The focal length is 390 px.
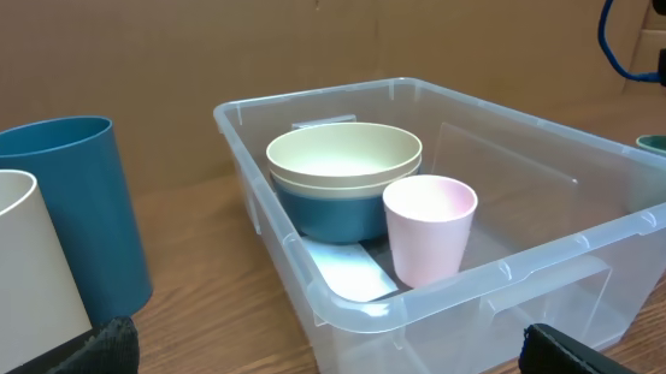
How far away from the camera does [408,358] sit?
0.200 meters

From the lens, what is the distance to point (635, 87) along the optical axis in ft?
3.023

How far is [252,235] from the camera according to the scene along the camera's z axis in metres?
0.460

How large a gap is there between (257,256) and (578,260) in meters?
0.306

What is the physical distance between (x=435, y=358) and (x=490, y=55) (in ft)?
2.207

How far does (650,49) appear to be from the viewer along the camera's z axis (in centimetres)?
87.0

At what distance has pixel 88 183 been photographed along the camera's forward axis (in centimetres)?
29.5

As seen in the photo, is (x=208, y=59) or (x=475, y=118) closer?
(x=475, y=118)

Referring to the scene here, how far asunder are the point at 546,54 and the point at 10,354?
0.914 meters

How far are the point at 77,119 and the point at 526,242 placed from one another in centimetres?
43.8

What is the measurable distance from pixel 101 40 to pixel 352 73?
35.2 centimetres

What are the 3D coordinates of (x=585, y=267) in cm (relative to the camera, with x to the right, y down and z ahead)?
(13.9, 4.4, 21.2)

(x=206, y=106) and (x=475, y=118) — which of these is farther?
(x=206, y=106)

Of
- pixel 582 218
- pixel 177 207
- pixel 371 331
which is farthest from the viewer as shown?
pixel 177 207

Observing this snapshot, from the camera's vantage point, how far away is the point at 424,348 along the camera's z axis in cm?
20.1

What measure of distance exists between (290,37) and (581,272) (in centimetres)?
49.2

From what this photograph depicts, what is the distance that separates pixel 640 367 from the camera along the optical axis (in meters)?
0.279

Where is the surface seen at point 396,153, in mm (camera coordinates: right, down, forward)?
(74, -39, 454)

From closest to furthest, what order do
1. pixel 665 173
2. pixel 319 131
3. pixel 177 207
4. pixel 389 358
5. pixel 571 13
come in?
pixel 389 358, pixel 665 173, pixel 319 131, pixel 177 207, pixel 571 13

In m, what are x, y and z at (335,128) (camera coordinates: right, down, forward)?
(0.003, -0.072, 0.484)

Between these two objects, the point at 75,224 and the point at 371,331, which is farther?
the point at 75,224

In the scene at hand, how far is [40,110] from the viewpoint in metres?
0.487

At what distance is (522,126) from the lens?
37.9 cm
